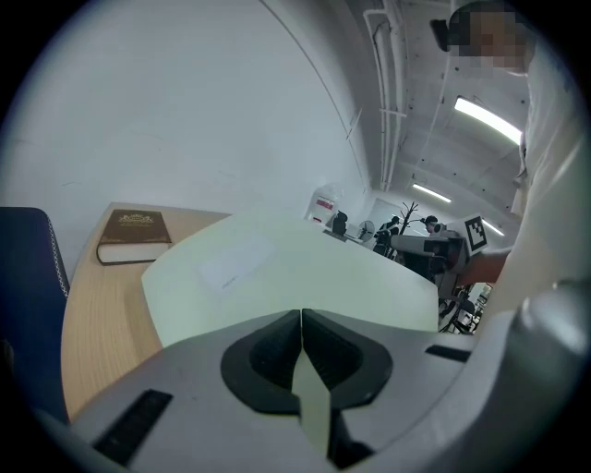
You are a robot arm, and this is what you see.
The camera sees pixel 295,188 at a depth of 130.7 cm.
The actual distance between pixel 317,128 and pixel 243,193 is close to 95.6 cm.
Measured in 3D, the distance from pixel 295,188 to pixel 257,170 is 49.3 cm.
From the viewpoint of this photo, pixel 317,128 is 112.0 cm away.
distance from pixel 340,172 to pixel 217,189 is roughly 178.3 cm
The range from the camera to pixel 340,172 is 192.7 cm.
